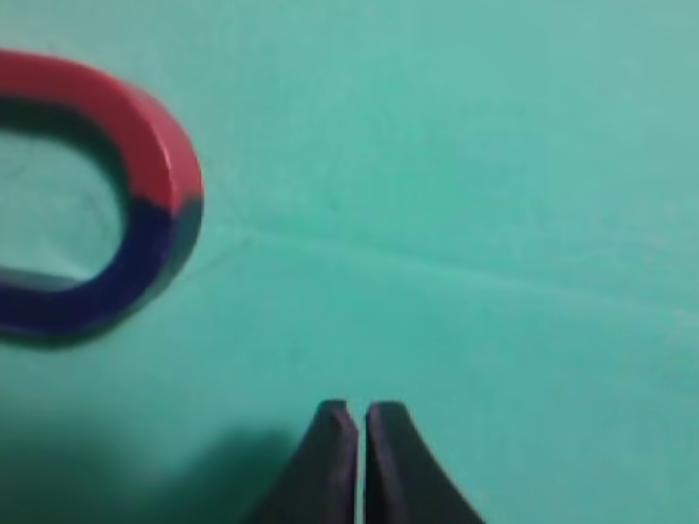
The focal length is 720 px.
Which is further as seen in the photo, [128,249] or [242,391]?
[242,391]

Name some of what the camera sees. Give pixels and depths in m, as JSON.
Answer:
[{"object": "magnet", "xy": [157, 172], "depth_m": 0.167}]

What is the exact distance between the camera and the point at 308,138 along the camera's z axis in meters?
0.183

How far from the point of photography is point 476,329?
0.185 meters

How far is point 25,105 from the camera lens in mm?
177

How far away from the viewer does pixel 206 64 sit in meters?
0.184

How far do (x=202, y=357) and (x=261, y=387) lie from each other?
1.8 cm

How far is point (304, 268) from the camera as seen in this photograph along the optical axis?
0.188m

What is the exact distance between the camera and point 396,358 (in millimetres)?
188

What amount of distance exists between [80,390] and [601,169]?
146mm

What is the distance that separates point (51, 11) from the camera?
0.186 metres

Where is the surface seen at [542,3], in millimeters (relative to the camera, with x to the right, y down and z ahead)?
(46, -62, 172)

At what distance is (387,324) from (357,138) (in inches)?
1.90

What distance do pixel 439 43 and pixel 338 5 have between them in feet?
0.087

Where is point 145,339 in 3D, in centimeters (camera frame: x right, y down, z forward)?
(-5.4, 2.0, 19.4)

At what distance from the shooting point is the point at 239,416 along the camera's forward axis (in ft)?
0.634
